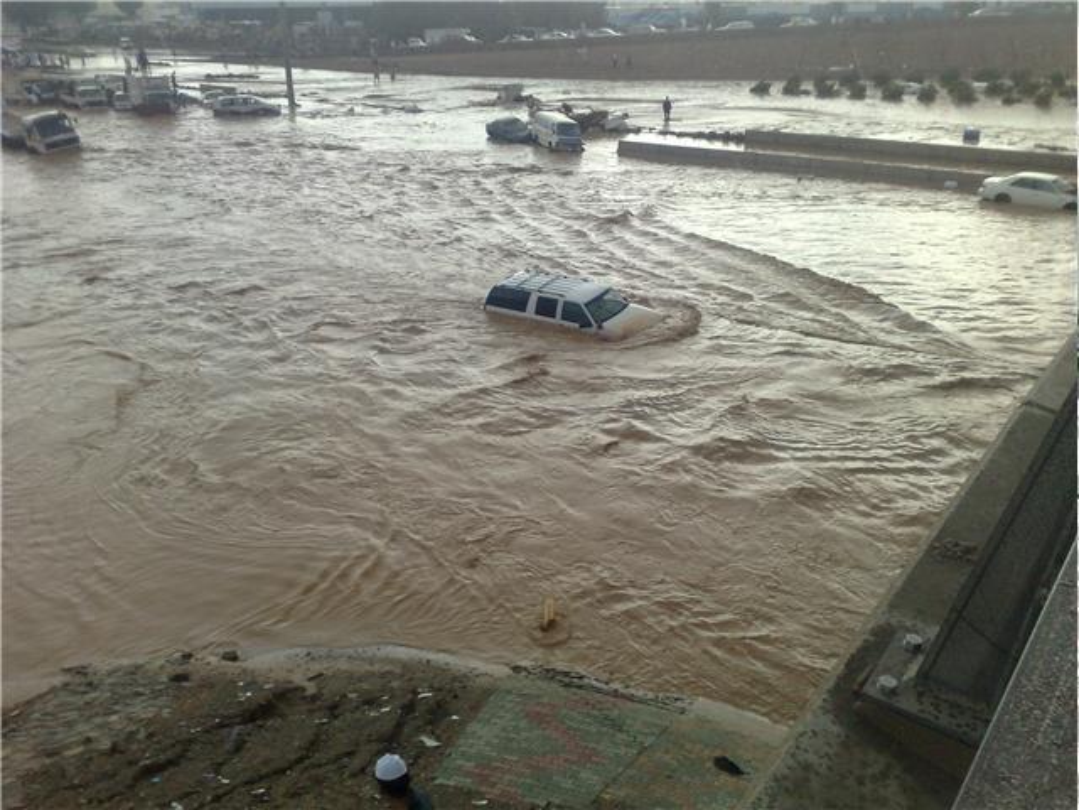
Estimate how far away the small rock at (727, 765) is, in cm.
623.6
